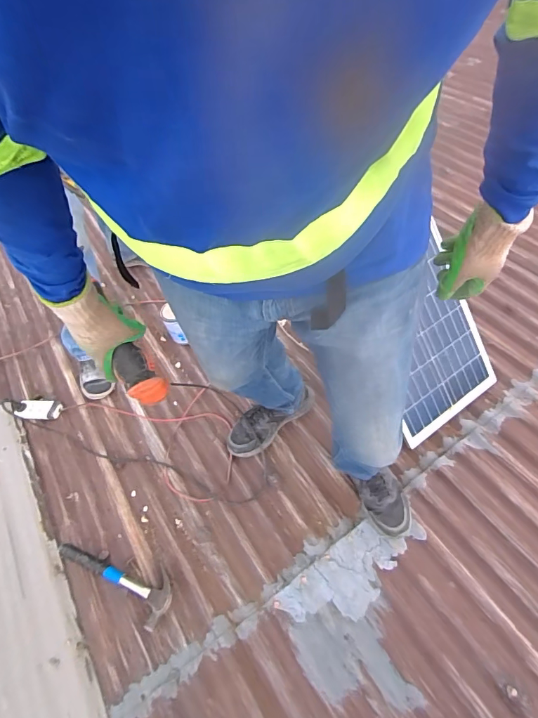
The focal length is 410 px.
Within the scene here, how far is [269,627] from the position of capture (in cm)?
98.6

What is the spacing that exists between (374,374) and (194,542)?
2.649 ft

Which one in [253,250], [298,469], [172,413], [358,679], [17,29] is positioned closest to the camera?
[17,29]

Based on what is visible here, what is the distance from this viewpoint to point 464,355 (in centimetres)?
120.0

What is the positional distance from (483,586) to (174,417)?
97.0 centimetres

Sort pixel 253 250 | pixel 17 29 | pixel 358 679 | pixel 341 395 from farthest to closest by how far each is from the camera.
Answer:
pixel 358 679, pixel 341 395, pixel 253 250, pixel 17 29

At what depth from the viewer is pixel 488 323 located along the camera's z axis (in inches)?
56.11

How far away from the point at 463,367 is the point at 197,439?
836mm

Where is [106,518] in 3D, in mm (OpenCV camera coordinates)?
(-447, 436, 1180)

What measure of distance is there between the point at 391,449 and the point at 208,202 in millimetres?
533

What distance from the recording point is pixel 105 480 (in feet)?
4.118

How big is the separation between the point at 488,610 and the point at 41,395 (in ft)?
4.975

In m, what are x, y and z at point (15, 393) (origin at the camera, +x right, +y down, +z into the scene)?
(-0.925, 0.123, 1.554)

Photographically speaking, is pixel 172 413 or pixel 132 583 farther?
pixel 172 413

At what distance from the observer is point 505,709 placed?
852 mm

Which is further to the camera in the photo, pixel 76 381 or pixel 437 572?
pixel 76 381

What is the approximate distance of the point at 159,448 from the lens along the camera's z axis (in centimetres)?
131.6

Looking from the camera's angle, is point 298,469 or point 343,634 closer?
point 343,634

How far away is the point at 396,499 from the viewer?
103.7cm

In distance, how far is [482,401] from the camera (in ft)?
4.098

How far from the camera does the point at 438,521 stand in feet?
3.457

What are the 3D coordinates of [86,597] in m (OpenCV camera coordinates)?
(-0.464, 0.604, 1.102)

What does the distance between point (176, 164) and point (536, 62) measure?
33.1 centimetres
